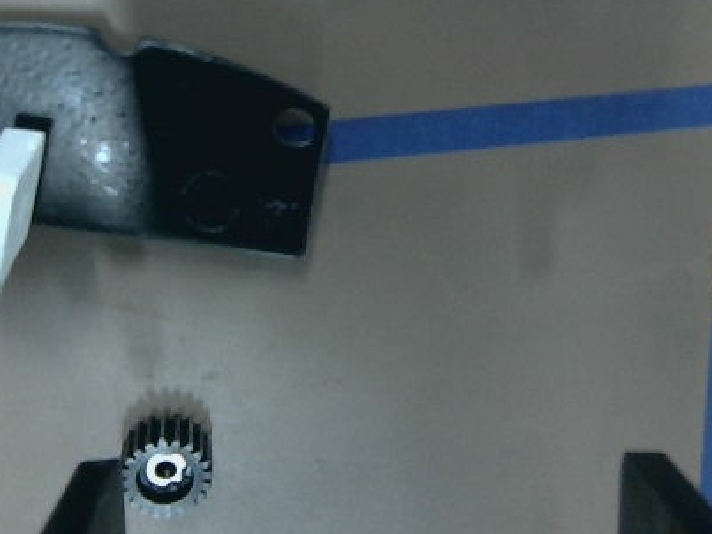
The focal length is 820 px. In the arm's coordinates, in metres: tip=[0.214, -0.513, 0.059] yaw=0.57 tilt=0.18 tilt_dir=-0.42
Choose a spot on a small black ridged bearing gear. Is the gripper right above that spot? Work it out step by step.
Small black ridged bearing gear: pixel (166, 451)
Going straight down, the gripper lands at: (330, 348)
Offset right in the picture ≈ -0.043 m
Offset up in the picture ≈ -0.024 m
Picture right, in the arm's axes = (cos(yaw), sin(yaw)) = (cos(0.57), sin(0.57)) = (0.842, 0.540)
Picture up, in the arm's axes = (-sin(yaw), cos(yaw)) = (-0.540, 0.842)
Move = offset right × picture right + offset up × picture up = -0.043 × (0.842, 0.540) + (-0.024) × (-0.540, 0.842) = (-0.023, -0.043) m
Goal = tip + move = (0.214, -0.513) + (-0.023, -0.043) = (0.191, -0.556) m
Distance to move = √((-0.023)² + (-0.043)²) = 0.049 m
Lined up (within 0.02 m)? 0.049 ≥ 0.02, so no
